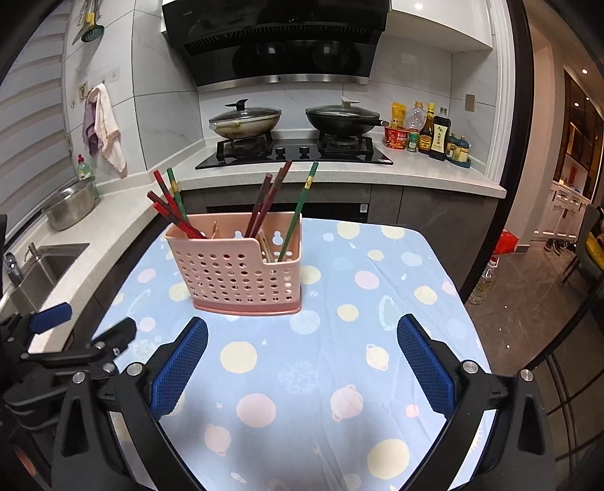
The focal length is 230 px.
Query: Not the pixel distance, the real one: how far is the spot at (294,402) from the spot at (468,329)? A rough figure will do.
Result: 12 in
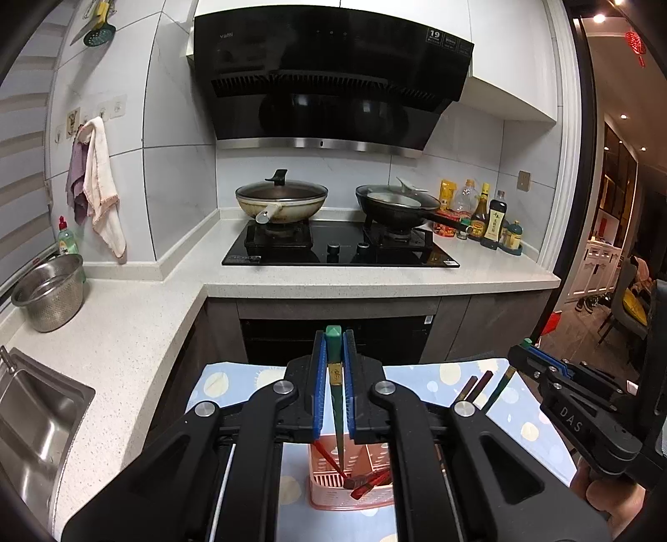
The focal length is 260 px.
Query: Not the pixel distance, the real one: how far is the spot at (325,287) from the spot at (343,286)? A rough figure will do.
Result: 2 in
